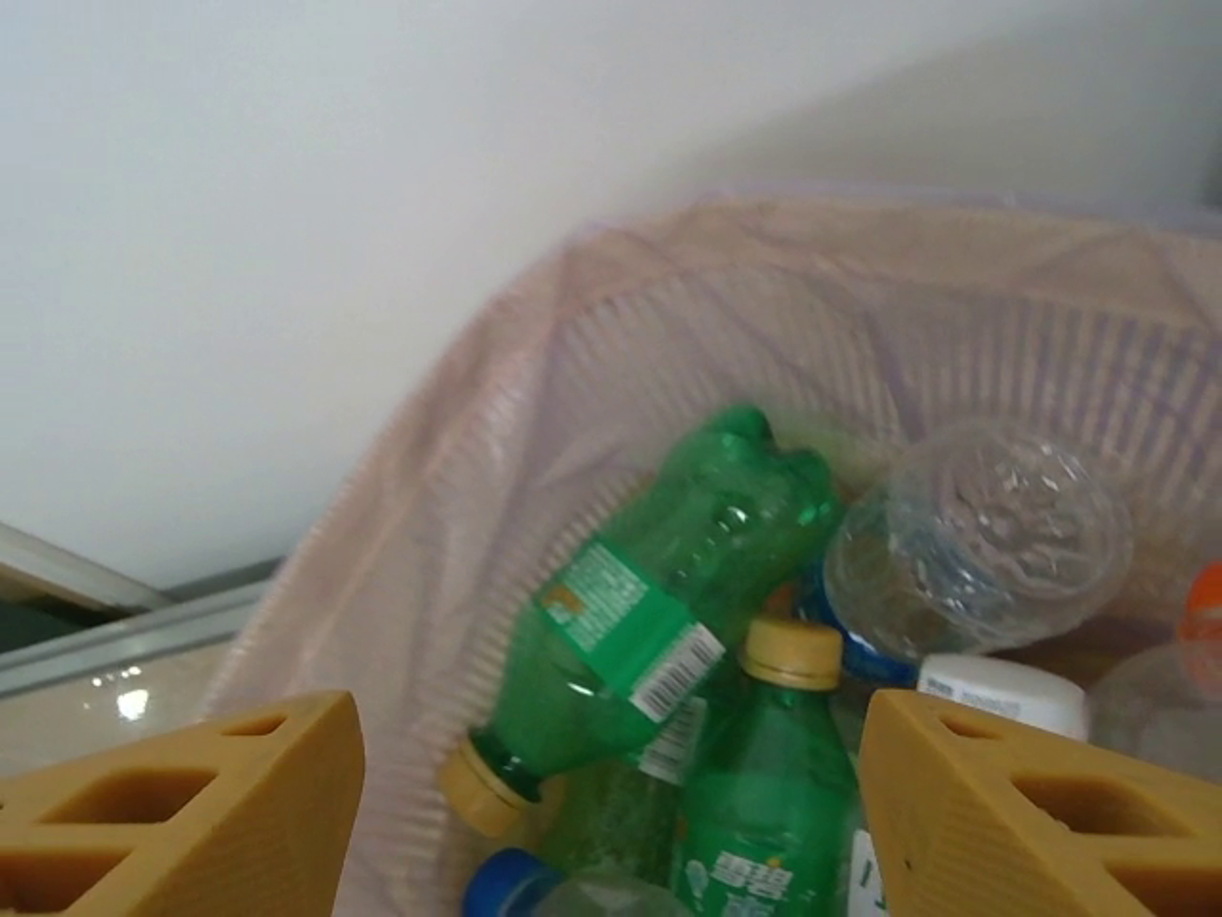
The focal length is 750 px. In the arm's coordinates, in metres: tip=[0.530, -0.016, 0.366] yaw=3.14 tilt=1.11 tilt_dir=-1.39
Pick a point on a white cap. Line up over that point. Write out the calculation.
White cap: pixel (1028, 696)
Where the gripper would land: (807, 865)
Error right in the picture ~ 0.064 m
Error up in the picture ~ 0.030 m
Picture right, in the arm's axes = (cos(yaw), sin(yaw)) = (cos(3.14), sin(3.14)) = (-1.000, 0.002)
Picture up, in the arm's axes = (-sin(yaw), cos(yaw)) = (-0.002, -1.000)
Move = error right * picture right + error up * picture up = 0.064 * (-1.000, 0.002) + 0.030 * (-0.002, -1.000) = (-0.064, -0.030) m
New position = tip + move = (0.530, -0.016) + (-0.064, -0.030) = (0.466, -0.046) m
Length of the move = sqrt((-0.064)**2 + (-0.030)**2) = 0.071 m
Lined up before moving (within 0.02 m)? 0.071 >= 0.02, so no
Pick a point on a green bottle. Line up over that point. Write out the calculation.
Green bottle: pixel (621, 635)
Where the gripper would land: (807, 865)
Error right in the picture ~ -0.039 m
Error up in the picture ~ 0.058 m
Picture right, in the arm's axes = (cos(yaw), sin(yaw)) = (cos(3.14), sin(3.14)) = (-1.000, 0.002)
Picture up, in the arm's axes = (-sin(yaw), cos(yaw)) = (-0.002, -1.000)
Move = error right * picture right + error up * picture up = -0.039 * (-1.000, 0.002) + 0.058 * (-0.002, -1.000) = (0.039, -0.058) m
New position = tip + move = (0.530, -0.016) + (0.039, -0.058) = (0.569, -0.074) m
Length of the move = sqrt(0.039**2 + (-0.058)**2) = 0.070 m
Lined up before moving (within 0.02 m)? 0.070 >= 0.02, so no
